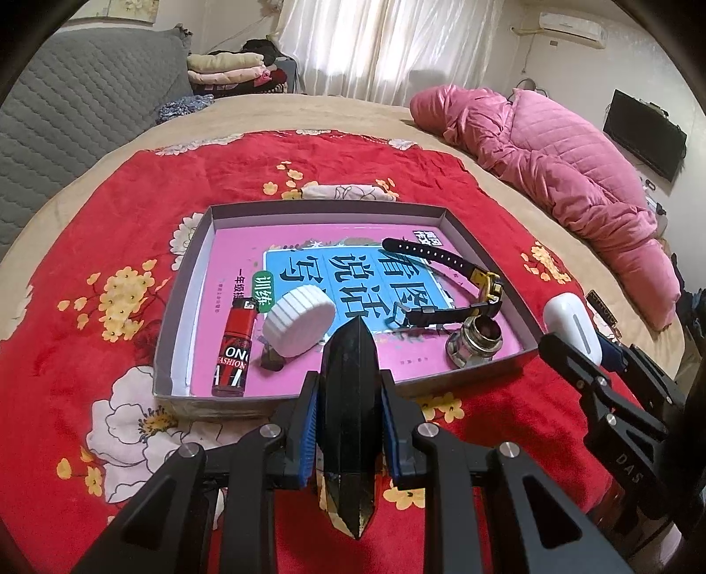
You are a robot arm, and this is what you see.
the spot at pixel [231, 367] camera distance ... 16.5 cm
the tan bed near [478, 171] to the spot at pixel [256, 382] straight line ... 80.1 cm
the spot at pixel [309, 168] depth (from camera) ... 39.5 cm
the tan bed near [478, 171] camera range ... 66.1 cm
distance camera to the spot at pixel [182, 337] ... 17.8 cm
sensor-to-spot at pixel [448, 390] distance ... 19.6 cm
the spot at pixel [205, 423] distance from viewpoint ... 15.1 cm
